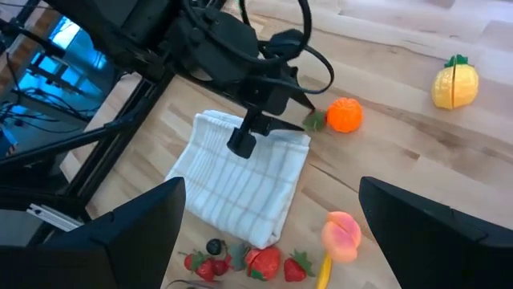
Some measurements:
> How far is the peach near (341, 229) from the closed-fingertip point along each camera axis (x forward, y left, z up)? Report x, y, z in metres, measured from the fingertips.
0.217, -0.097, -0.090
